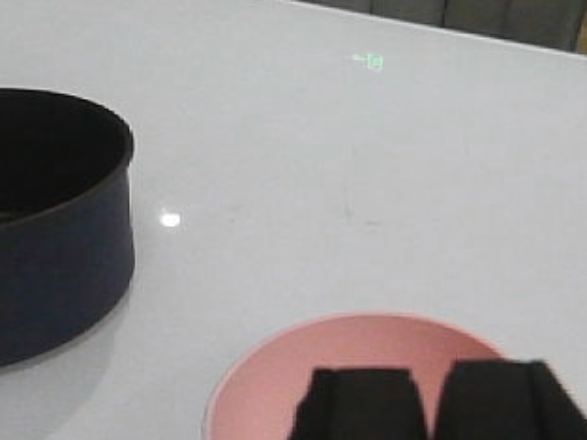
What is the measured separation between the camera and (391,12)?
145.3cm

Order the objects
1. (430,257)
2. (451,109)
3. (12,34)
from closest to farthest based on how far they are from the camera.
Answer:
(430,257), (451,109), (12,34)

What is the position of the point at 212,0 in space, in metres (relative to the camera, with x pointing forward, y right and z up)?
(1.001, -0.086, 0.235)

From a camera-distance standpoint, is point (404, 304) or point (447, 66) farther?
point (447, 66)

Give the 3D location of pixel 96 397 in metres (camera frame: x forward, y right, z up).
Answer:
(0.467, -0.094, -0.086)

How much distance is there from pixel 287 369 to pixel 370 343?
0.044 meters

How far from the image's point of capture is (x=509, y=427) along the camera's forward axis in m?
0.098

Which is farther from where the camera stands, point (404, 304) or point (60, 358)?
point (404, 304)

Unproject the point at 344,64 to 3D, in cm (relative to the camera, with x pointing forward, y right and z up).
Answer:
(85.3, 4.7, 14.5)

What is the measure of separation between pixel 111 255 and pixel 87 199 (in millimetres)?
50

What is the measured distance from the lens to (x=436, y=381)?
434mm

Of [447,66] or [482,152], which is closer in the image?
[482,152]

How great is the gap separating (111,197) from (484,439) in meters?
0.406

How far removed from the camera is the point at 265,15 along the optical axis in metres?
0.963

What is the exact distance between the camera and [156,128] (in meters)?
0.733

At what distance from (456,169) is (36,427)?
1.152 feet

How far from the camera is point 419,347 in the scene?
0.434 metres

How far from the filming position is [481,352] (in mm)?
426

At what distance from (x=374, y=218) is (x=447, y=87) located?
24.0 centimetres

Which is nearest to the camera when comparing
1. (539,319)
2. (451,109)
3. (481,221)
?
(539,319)

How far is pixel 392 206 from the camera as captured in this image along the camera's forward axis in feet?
2.053

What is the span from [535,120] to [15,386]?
460 millimetres

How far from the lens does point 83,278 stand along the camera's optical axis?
1.600 ft
